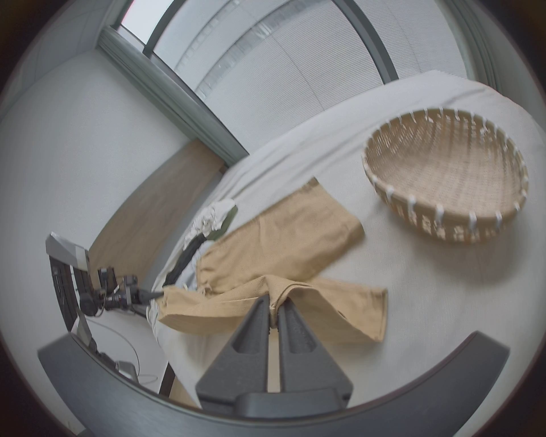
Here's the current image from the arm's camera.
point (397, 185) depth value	20.5 centimetres
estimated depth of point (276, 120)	109.8 centimetres
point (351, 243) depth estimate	21.3 centimetres
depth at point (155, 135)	99.4 centimetres
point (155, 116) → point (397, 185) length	182.0 centimetres
